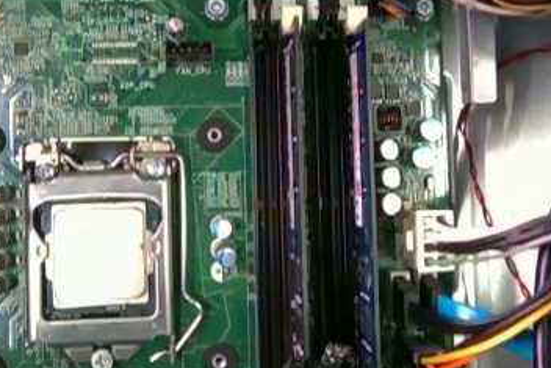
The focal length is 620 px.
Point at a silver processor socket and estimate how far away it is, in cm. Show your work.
Location: (99, 257)
Edges: (106, 138), (116, 357)
Size in pixels = √((116 - 106)² + (357 - 138)²) = 219 px
Actual size ≈ 7.1 cm
Distance = focal length · actual size / size in pixels = 620 · 7.1 / 219 = 20.1 cm
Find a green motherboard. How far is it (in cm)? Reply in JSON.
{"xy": [91, 72], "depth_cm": 20.7}
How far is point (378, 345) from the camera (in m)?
0.192
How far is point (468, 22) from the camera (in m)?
0.224
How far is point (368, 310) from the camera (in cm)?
19.2
